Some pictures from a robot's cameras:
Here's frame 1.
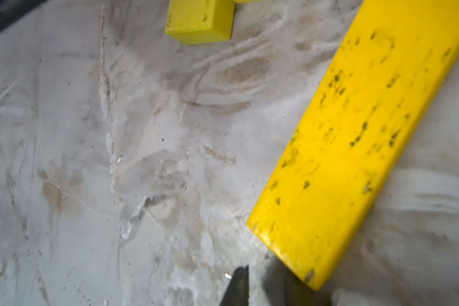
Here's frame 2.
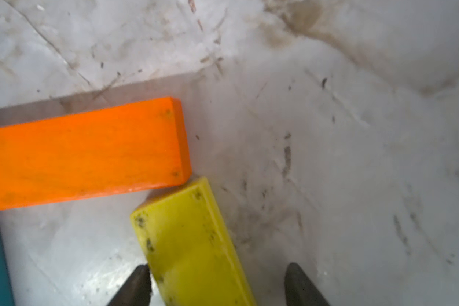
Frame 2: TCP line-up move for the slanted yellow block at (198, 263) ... left by 7 millimeters and up by 13 millimeters
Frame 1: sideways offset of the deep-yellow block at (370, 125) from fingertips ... right by 29 millimeters
